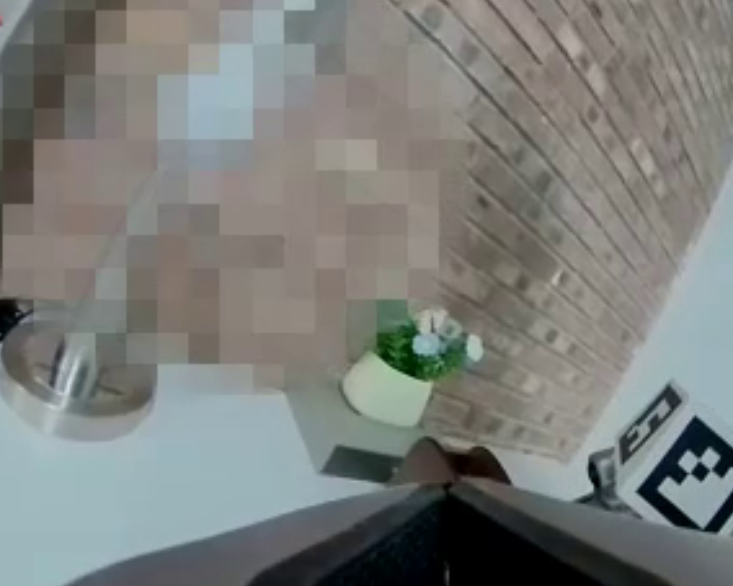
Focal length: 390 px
Need depth of the spot at (584, 453) from the camera.
(a) 100.9 centimeters (b) 215.6 centimeters
Answer: a
Need depth of the spot at (179, 538) from the camera.
(a) 26.3 centimeters (b) 40.1 centimeters
Answer: a
Need depth of the spot at (491, 228) from the camera.
(a) 29.3 centimeters (b) 64.1 centimeters (c) 19.8 centimeters (d) 43.3 centimeters
Answer: b
